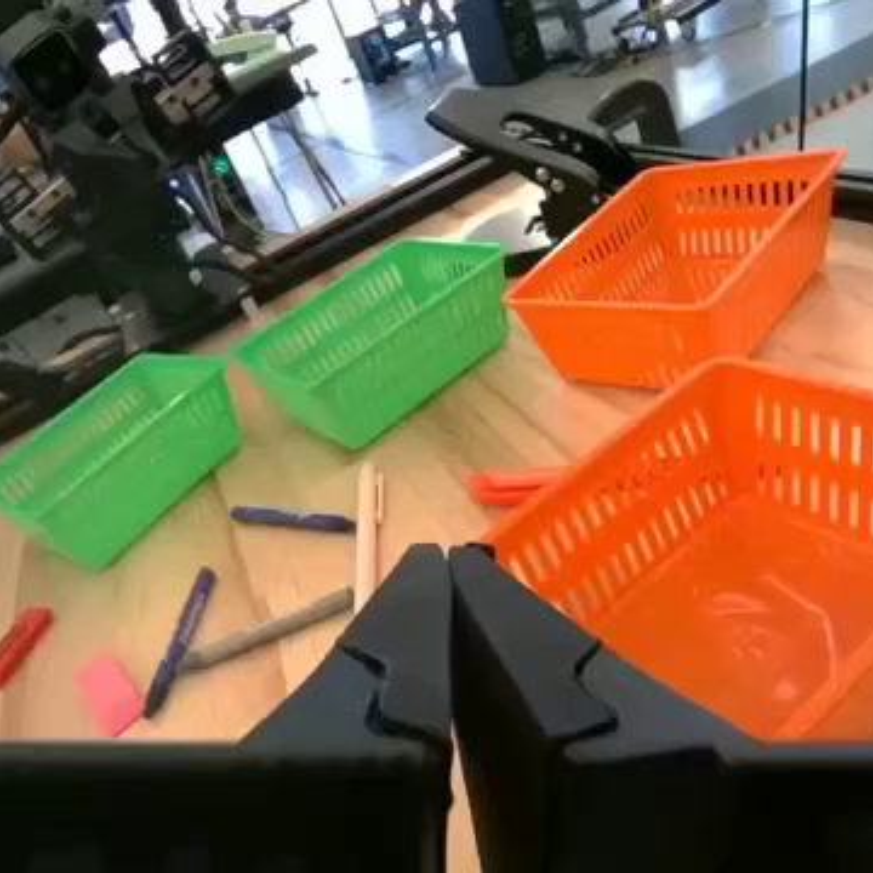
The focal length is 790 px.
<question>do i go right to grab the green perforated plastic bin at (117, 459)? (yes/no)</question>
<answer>no</answer>
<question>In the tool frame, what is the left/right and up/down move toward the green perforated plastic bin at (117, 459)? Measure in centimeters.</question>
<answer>left 15.8, down 10.9</answer>
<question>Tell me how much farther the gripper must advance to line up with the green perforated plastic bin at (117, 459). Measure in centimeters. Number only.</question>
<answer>31.6</answer>
